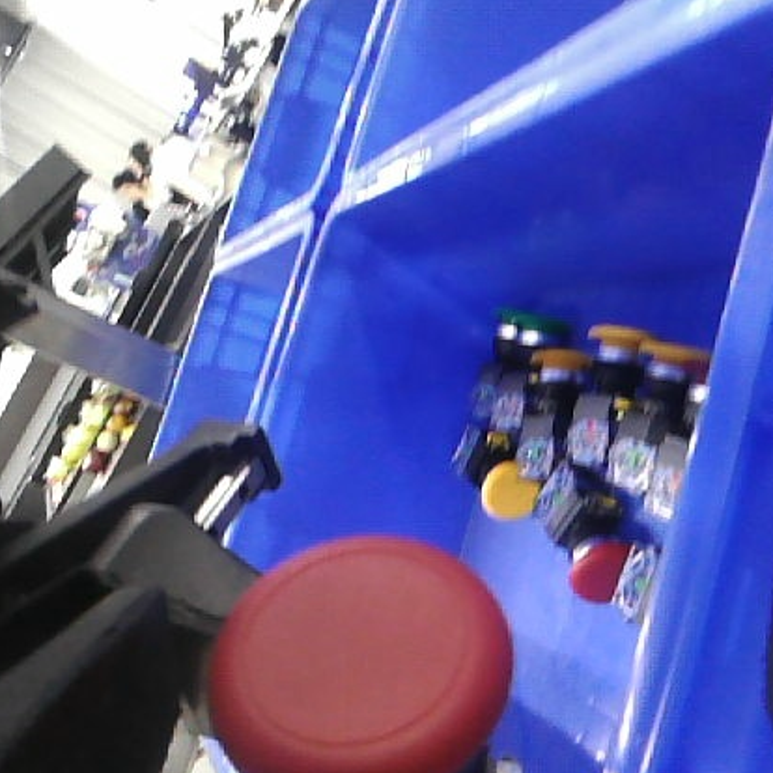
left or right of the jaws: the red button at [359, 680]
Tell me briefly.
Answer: Going by the photo, left.
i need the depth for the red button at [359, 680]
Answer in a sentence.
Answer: The camera is 12.4 cm from the red button at [359, 680].
